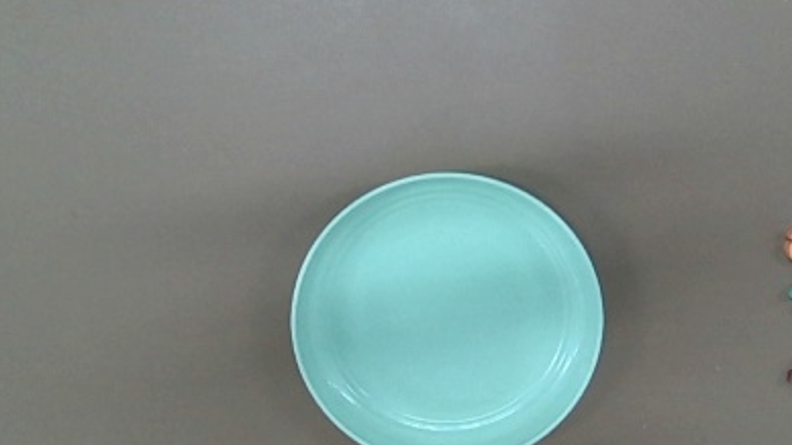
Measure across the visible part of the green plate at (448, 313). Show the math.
Real size ≈ 19.8 cm
Edges: (292, 321), (603, 321)
Size in pixels = 603 - 292 = 311 px
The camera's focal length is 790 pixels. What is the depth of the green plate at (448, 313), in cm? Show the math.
Distance = focal length × real size / size in pixels = 790 × 19.8 / 311 = 50.3 cm
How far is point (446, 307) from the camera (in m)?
0.522
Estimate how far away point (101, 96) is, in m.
0.497
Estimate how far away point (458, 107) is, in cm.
50.2
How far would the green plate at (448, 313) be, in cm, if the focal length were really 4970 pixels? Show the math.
Distance = focal length × real size / size in pixels = 4970 × 19.8 / 311 = 316.4 cm
